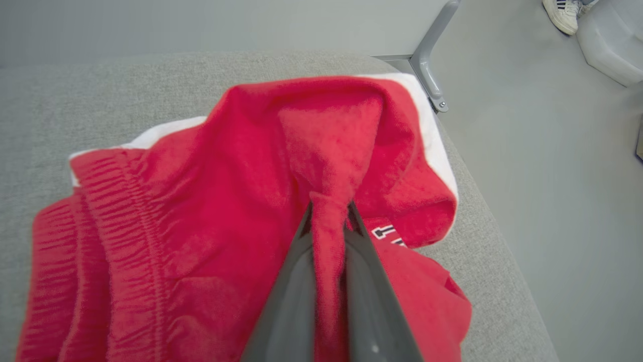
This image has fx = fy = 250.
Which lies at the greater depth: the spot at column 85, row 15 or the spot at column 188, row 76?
the spot at column 85, row 15
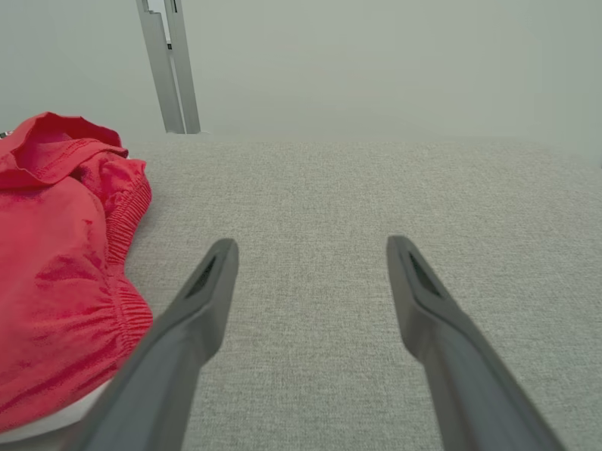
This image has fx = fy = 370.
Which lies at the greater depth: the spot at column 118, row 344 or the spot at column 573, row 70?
the spot at column 573, row 70
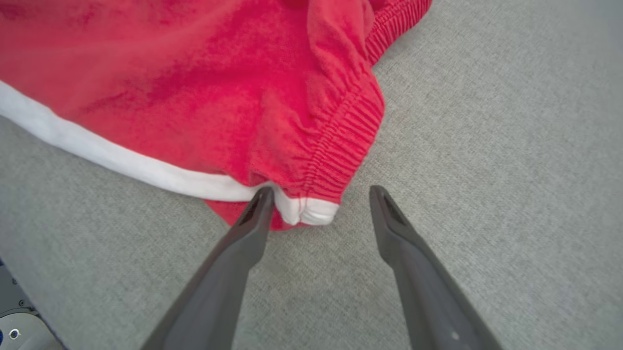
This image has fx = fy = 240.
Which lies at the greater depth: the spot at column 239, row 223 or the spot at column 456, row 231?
the spot at column 456, row 231
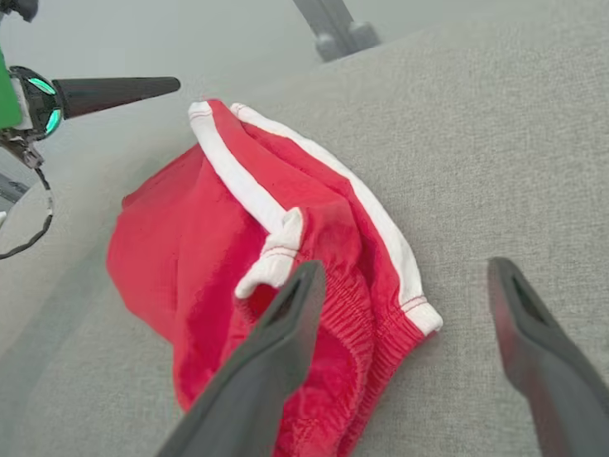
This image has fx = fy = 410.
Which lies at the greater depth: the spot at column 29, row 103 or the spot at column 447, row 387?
the spot at column 29, row 103
